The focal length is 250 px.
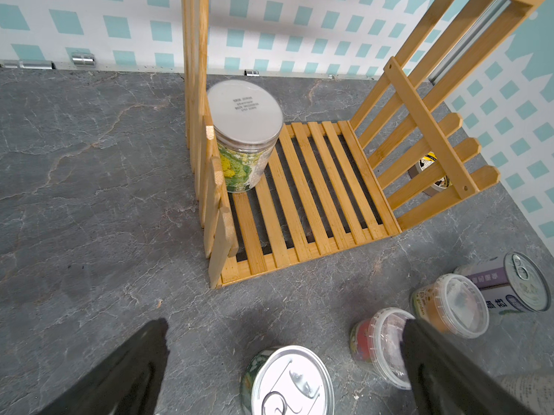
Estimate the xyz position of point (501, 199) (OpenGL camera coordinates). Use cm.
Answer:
(49.0, 1.6, -52.9)

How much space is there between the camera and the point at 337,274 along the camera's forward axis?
346 millimetres

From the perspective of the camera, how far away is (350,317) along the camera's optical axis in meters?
0.327

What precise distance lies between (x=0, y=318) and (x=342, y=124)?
0.490 metres

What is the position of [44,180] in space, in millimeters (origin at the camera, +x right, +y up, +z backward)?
(-265, 29, -288)

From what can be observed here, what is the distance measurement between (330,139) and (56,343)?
417mm

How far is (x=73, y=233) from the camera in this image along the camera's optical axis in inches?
10.84

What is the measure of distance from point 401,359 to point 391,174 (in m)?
0.238

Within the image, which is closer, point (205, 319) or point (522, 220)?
point (205, 319)

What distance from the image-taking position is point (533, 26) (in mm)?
511

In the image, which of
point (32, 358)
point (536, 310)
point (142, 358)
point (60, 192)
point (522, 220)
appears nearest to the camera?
point (142, 358)

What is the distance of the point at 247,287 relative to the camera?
30.4 centimetres

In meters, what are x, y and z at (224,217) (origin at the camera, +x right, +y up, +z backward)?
(-0.031, -0.005, -0.148)

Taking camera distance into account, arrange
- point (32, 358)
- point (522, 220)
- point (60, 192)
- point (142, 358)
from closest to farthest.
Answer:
point (142, 358)
point (32, 358)
point (60, 192)
point (522, 220)

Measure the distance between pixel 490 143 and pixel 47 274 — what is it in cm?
89.9

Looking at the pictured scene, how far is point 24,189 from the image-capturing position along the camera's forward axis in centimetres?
27.9

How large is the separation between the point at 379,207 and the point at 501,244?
0.947 feet

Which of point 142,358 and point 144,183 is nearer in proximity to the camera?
point 142,358

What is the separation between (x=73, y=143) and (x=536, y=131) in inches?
34.63

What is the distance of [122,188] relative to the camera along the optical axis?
309mm

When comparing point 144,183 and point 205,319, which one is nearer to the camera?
point 205,319

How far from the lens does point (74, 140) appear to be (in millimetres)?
315

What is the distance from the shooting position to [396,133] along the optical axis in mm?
366
